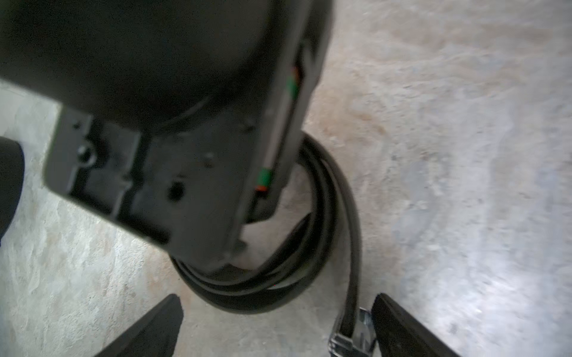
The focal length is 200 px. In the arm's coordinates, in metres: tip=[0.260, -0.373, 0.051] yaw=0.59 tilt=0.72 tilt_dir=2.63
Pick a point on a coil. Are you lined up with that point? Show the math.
Coil: at (273, 287)
Spot straight below the gripper: (297, 280)
Error right in the picture ≈ -0.016 m
Error up in the picture ≈ -0.006 m
Picture right, in the arm's axes = (cos(yaw), sin(yaw)) = (cos(0.59), sin(0.59)) = (0.831, 0.556)
Picture up, in the arm's axes = (-sin(yaw), cos(yaw)) = (-0.556, 0.831)
Move = error right * picture right + error up * picture up = -0.016 * (0.831, 0.556) + (-0.006) * (-0.556, 0.831) = (-0.010, -0.014) m
New position = tip + move = (0.260, -0.373) + (-0.010, -0.014) = (0.250, -0.387) m
Distance to move = sqrt((-0.010)^2 + (-0.014)^2) = 0.017 m
Lined up (within 0.02 m)? 0.017 < 0.02, so yes
